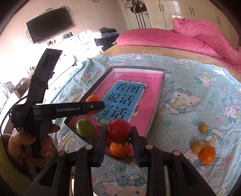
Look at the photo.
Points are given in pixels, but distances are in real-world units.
- range pixel (121, 84) to pixel (110, 155): 0.24 m
- the bed @ (151, 52) range from camera: 0.46 m
- range to the pink quilt @ (180, 39): 0.43 m
- the pale blue cartoon-cat sheet @ (188, 93) z-depth: 0.23 m
